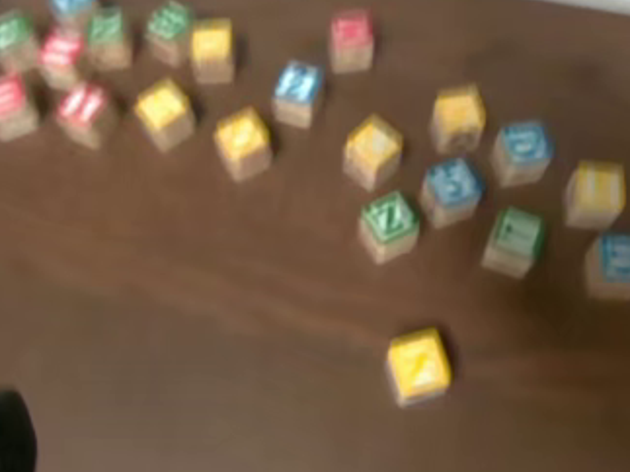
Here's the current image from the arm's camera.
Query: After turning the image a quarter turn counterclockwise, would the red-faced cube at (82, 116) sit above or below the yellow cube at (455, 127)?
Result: below
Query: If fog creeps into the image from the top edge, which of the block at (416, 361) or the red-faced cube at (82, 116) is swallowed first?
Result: the red-faced cube
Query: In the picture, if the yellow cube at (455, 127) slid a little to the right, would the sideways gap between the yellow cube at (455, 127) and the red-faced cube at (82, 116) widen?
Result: yes
